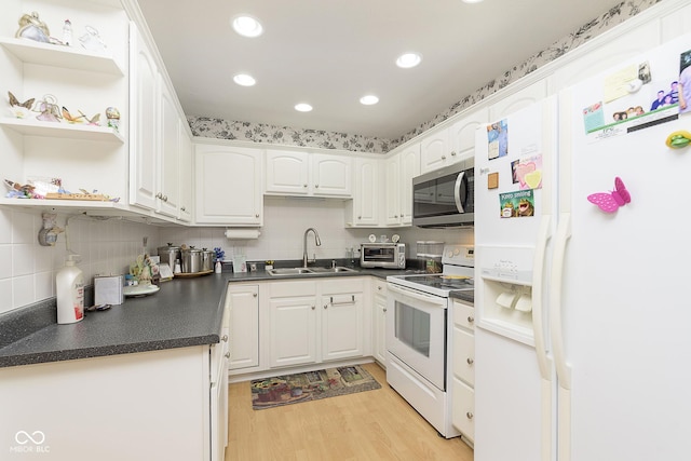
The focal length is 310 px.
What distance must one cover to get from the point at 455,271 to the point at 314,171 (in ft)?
5.24

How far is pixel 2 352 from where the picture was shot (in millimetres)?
878

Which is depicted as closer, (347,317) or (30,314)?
(30,314)

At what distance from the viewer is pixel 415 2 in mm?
1519

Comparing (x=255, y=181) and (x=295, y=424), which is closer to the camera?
(x=295, y=424)

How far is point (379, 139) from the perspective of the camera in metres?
3.62

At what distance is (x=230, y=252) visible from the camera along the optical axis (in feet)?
9.95

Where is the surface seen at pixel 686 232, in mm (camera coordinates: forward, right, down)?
(783, 870, 6)

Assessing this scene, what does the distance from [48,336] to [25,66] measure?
935 millimetres

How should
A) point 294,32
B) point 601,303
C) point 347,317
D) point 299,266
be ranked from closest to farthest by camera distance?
point 601,303, point 294,32, point 347,317, point 299,266

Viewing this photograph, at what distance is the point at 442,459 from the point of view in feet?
5.42

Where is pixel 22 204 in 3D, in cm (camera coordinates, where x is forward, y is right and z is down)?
(98, -104, -8)

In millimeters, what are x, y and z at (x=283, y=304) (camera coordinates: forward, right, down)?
(2588, -524, 629)

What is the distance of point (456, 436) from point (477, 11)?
237 cm

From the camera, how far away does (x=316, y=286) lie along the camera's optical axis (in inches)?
105

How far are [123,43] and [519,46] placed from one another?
2.08m

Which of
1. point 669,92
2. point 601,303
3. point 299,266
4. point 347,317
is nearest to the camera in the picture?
point 669,92

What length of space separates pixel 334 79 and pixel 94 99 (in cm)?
154

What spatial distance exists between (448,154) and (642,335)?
1664mm

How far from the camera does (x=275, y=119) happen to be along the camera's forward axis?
300cm

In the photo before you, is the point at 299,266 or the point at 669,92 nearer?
the point at 669,92

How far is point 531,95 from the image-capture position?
1.66 metres

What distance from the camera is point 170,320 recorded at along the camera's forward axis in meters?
1.23
